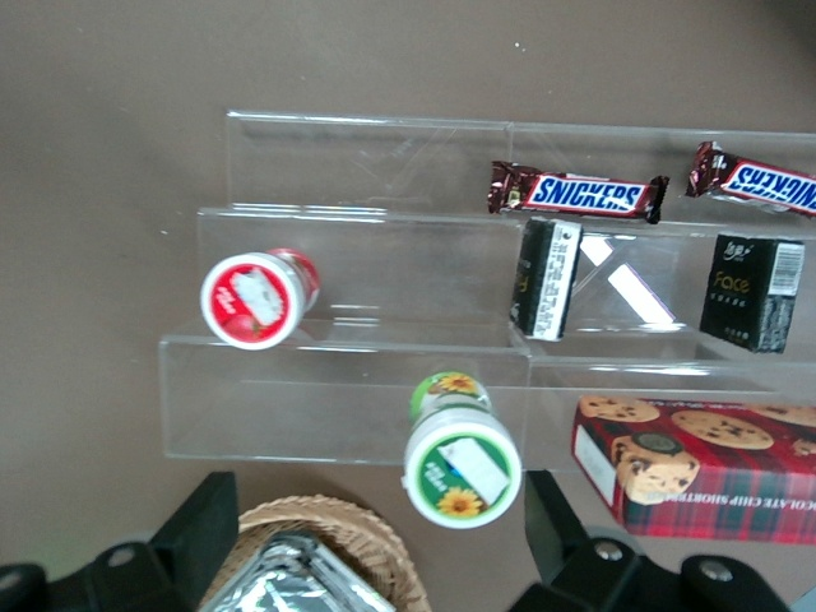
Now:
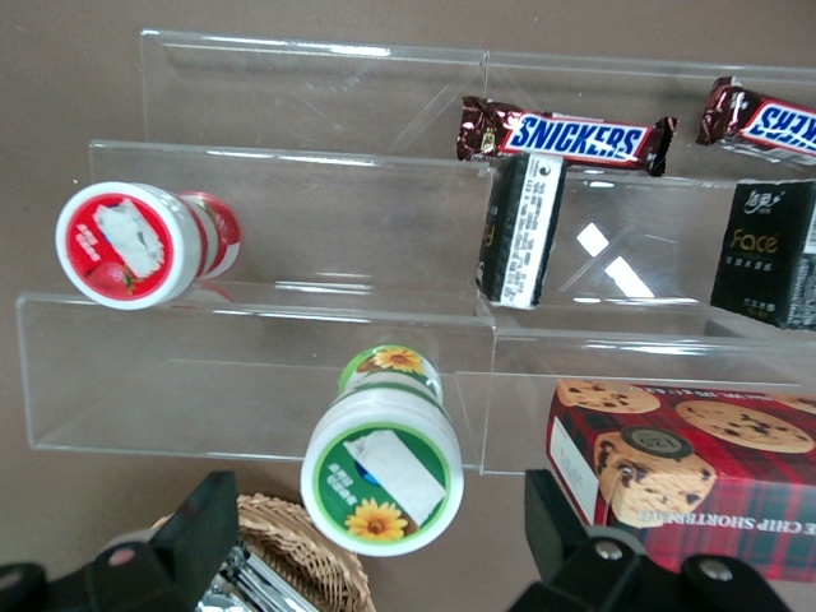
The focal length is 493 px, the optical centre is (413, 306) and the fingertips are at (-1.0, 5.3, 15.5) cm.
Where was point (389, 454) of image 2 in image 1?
[470, 454]
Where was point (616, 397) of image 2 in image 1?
[625, 409]
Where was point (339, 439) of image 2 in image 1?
[435, 445]
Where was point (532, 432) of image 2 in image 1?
[560, 436]
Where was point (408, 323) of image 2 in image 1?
[462, 354]
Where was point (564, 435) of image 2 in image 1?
[587, 439]
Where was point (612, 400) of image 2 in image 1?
[623, 412]
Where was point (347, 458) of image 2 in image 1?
[440, 458]
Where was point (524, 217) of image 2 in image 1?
[551, 271]
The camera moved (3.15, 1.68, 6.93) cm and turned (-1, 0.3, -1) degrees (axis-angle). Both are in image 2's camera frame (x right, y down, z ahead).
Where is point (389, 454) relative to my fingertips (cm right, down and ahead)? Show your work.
Same point in image 1: (470, 454)
Lens distortion: small
With the camera's turn undone = (470, 454) rotated by (1, -0.3, 1) degrees = (465, 446)
Parallax in x = 465 - 389 = 76 px
Pixels from centre = 465 - 413 = 52 px
Depth = (focal length · move right - pixels from centre · move ahead) / parallax = (493 · 3.15 - 52 · 6.93) / 76 = (1552.95 - 360.36) / 76 = 1192.59 / 76 = 15.7 cm
Right of the camera = (x - centre x) · depth / focal length = (389 - 413) · 15.7 / 493 = -0.8 cm
Down from the camera = (y - centre y) · depth / focal length = (454 - 306) · 15.7 / 493 = 4.7 cm
From the fingertips = (right, down, depth) - fingertips = (-0.8, 4.7, 15.7) - (-1.0, 5.3, 15.5) = (0.2, -0.6, 0.2) cm
Would closing now pinch that exact spot? yes
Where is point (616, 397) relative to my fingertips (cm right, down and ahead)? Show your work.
Same point in image 1: (625, 409)
Lens distortion: small
With the camera's turn undone = (625, 409) rotated by (1, -0.3, 1) degrees = (619, 403)
Parallax in y = 403 - 397 = 6 px, too small to triangulate
Depth ≈ 22.3 cm
Right of the camera = (x - centre x) · depth / focal length = (616 - 413) · 22.3 / 493 = 9.2 cm
Down from the camera = (y - centre y) · depth / focal length = (397 - 306) · 22.3 / 493 = 4.1 cm
From the fingertips = (right, down, depth) - fingertips = (9.2, 4.1, 22.3) - (-1.0, 5.3, 15.5) = (10.2, -1.2, 6.8) cm
Would closing now pinch that exact spot? no
